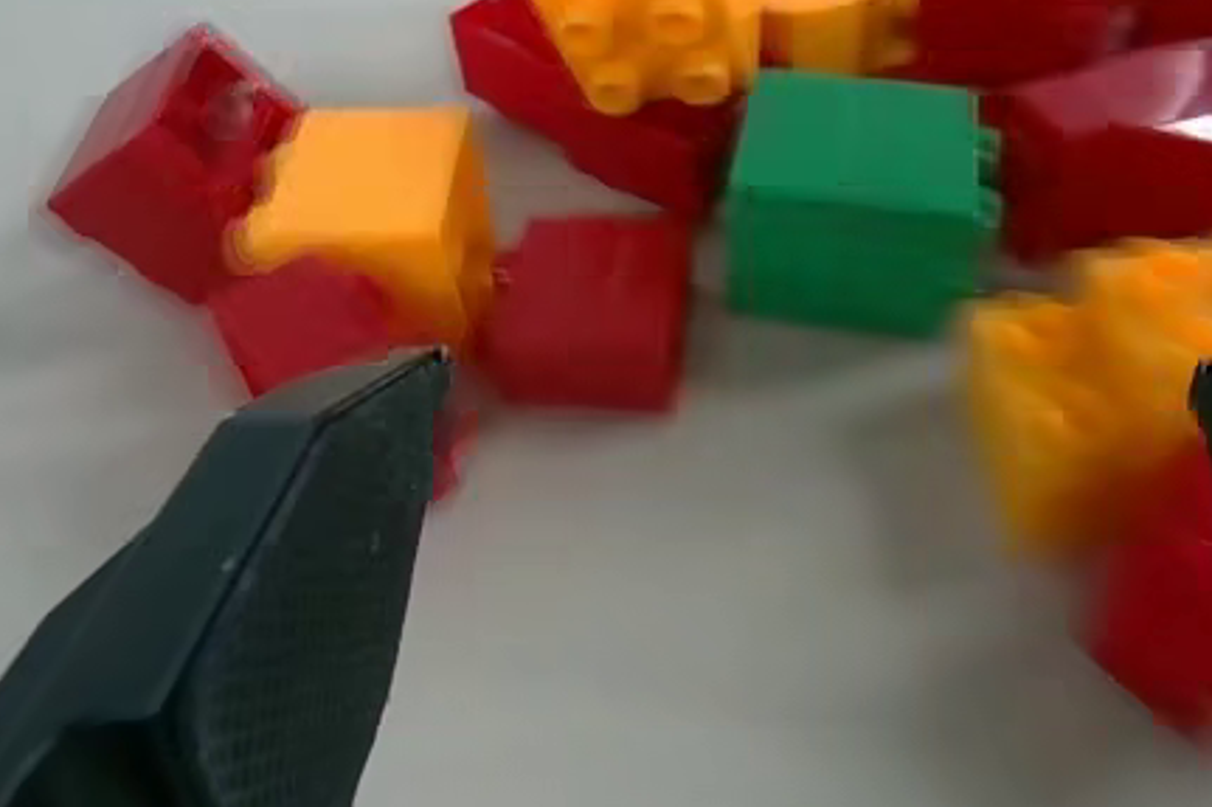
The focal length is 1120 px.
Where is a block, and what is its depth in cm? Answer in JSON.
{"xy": [164, 167], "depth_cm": 17.4}
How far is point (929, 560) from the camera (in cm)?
15.6
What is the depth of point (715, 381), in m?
0.18
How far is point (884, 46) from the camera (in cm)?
21.2
